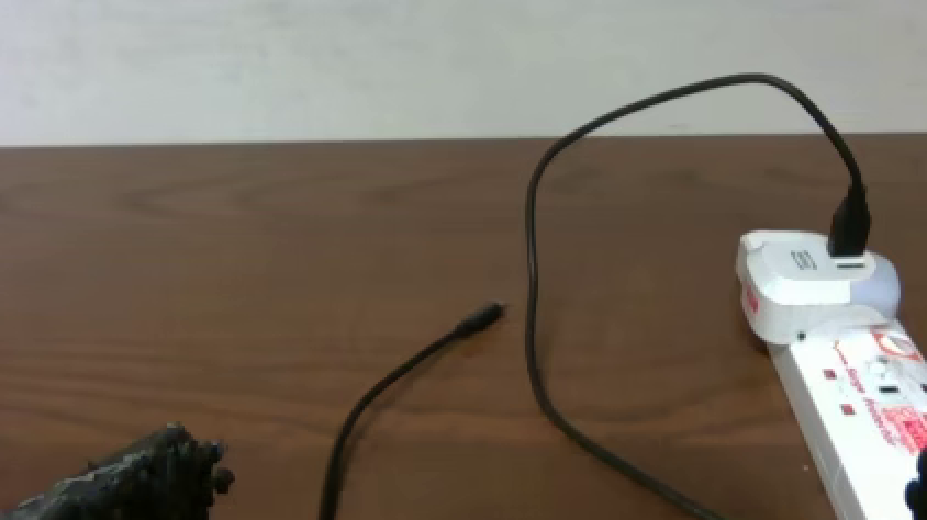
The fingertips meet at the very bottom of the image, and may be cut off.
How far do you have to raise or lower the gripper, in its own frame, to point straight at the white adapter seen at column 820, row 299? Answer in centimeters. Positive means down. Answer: 9.4
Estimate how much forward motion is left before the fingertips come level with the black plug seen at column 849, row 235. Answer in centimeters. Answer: 23.8
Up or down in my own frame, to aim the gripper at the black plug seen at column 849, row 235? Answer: down
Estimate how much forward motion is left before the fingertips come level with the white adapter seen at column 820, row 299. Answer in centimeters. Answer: 21.7
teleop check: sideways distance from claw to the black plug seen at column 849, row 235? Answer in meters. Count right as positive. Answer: 0.143
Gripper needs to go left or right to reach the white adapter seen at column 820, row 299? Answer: right
